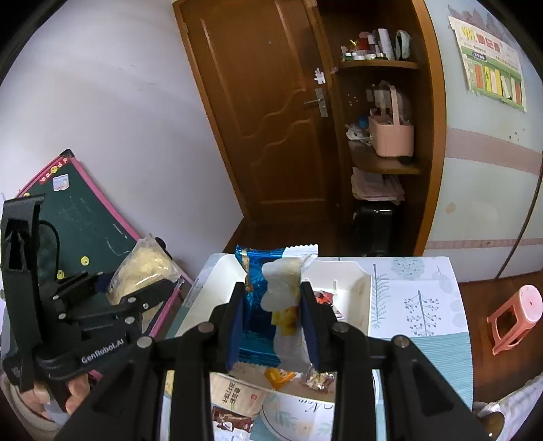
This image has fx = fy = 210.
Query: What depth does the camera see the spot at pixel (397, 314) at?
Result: approximately 32 cm
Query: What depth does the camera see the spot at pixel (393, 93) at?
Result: approximately 55 cm
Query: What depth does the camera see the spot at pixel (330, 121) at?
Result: approximately 112 cm
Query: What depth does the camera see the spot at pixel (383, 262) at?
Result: approximately 43 cm
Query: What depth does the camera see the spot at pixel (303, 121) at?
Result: approximately 117 cm
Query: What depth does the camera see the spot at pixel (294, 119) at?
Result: approximately 118 cm
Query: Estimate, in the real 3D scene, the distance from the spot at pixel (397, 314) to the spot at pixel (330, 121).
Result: approximately 117 cm
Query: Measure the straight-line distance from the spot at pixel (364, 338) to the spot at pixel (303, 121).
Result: approximately 135 cm
